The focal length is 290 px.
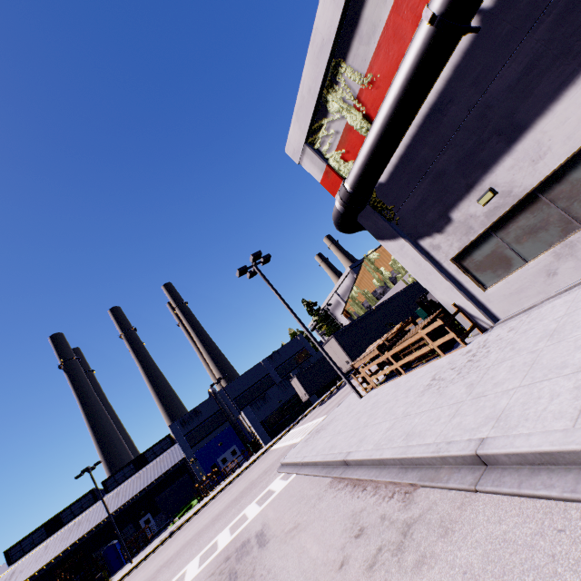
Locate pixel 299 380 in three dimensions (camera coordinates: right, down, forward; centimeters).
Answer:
(96, 1001, 3219)

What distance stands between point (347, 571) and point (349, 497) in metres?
2.30

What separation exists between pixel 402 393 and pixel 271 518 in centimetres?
594

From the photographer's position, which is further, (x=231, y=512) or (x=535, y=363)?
(x=231, y=512)

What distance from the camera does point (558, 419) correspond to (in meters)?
3.58

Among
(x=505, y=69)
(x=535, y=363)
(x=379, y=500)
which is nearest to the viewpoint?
(x=535, y=363)

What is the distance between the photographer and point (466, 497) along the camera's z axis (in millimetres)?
3990

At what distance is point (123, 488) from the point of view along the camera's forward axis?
134ft

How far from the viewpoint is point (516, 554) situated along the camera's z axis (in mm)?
2840

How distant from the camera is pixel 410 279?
3291 cm

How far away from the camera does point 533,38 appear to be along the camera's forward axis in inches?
247

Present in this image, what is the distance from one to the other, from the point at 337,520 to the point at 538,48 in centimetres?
1097

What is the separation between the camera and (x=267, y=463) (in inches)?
874

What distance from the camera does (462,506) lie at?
12.8ft

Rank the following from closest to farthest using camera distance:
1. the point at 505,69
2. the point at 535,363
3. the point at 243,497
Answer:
the point at 535,363
the point at 505,69
the point at 243,497

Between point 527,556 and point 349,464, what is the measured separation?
5919 millimetres

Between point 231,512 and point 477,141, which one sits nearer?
point 477,141

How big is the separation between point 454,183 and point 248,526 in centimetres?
1372

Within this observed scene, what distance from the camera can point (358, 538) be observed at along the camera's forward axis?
4988 millimetres

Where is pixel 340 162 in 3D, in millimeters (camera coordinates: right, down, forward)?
(2005, -5077, 11562)

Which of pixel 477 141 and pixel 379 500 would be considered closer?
pixel 379 500

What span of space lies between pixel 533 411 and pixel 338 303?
6948 cm

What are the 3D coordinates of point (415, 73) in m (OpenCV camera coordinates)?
(3.08, -5.36, 7.16)
